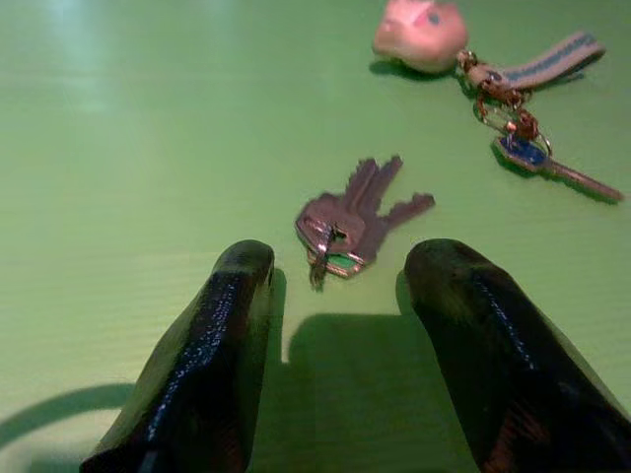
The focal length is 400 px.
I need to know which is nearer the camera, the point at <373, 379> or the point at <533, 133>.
The point at <373, 379>
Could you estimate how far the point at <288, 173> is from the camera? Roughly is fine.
5 in
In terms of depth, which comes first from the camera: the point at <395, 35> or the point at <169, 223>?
The point at <169, 223>
